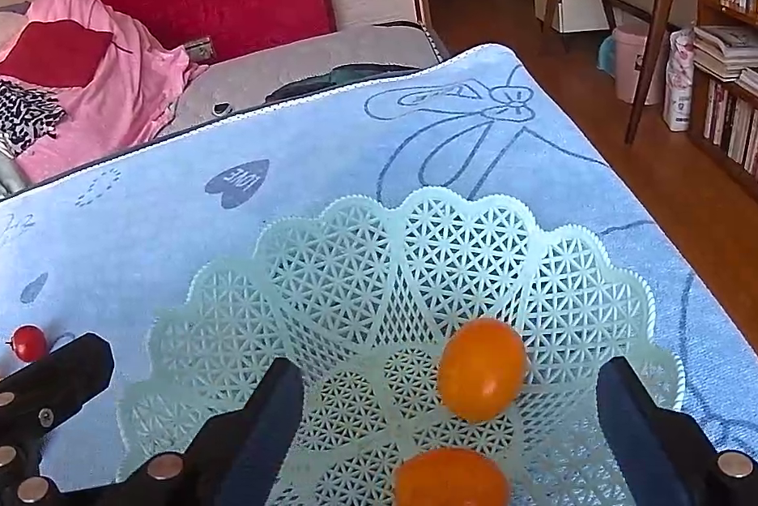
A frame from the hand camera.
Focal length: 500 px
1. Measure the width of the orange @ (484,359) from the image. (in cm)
About 3.5 centimetres.
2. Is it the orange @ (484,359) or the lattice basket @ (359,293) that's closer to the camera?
The orange.
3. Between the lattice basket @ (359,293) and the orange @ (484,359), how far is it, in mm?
About 91 millimetres.
